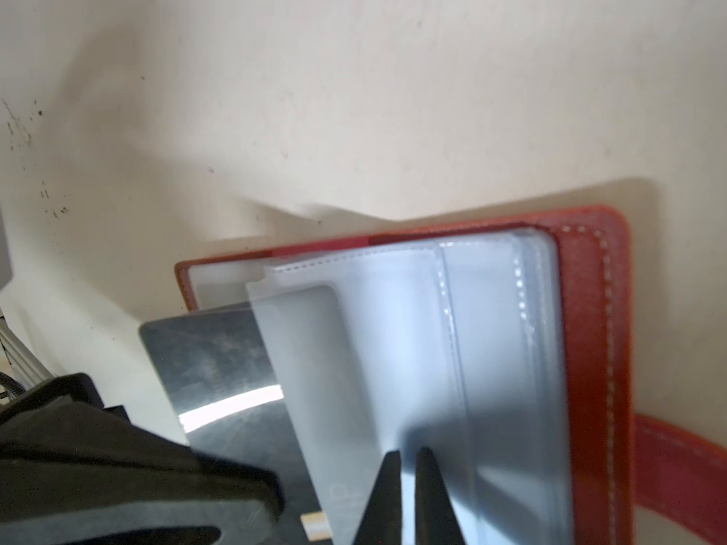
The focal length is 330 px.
TCP correction for the card seen at x=212, y=363 ... Left by 2.4 inches, up by 0.8 inches.
TCP correction for the holder seen at x=591, y=353 ... Right by 1.5 inches, up by 1.8 inches.
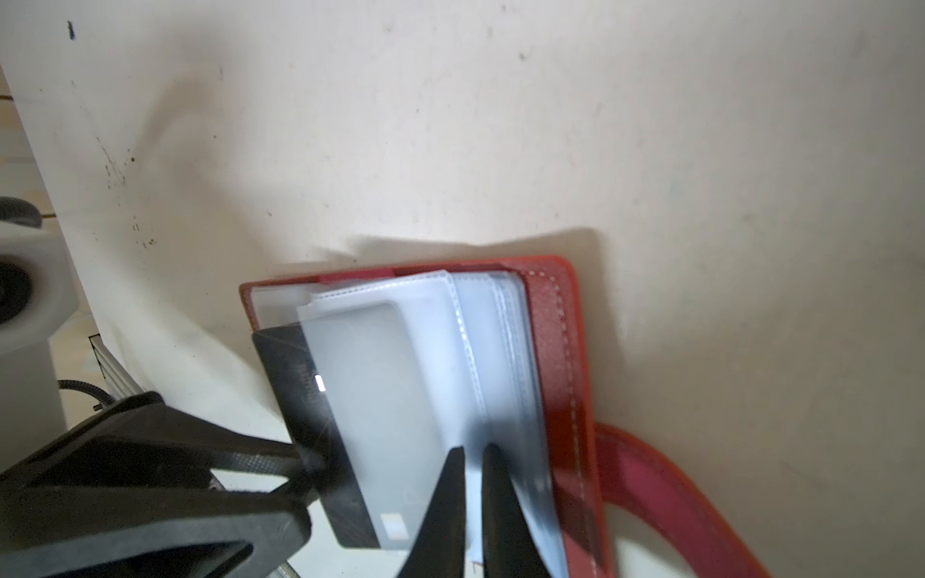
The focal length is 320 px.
TCP correction for the black credit card seen at x=300, y=370 ... Left by 2.5 inches, up by 0.3 inches.
TCP correction for the card holder seen at x=554, y=350 ... Right by 0.8 inches, up by 1.6 inches.
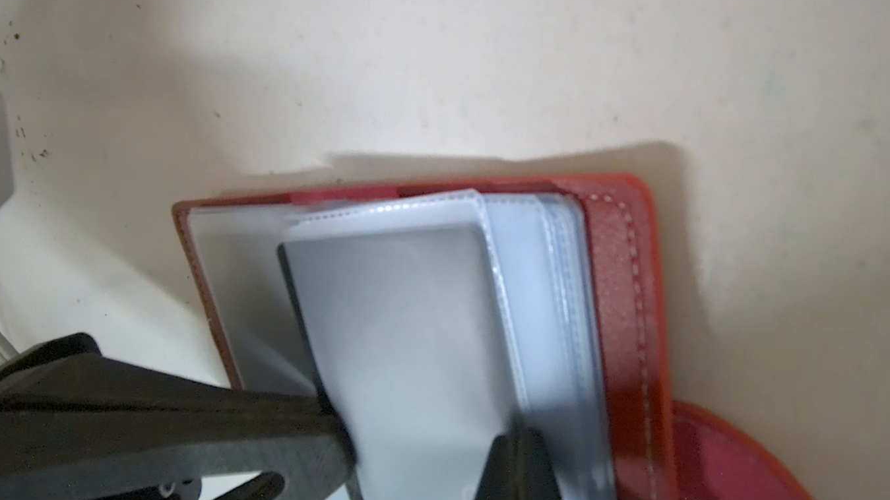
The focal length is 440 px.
TCP correction for the card holder seen at x=629, y=301 ... Right by 0.8 inches, up by 1.6 inches.
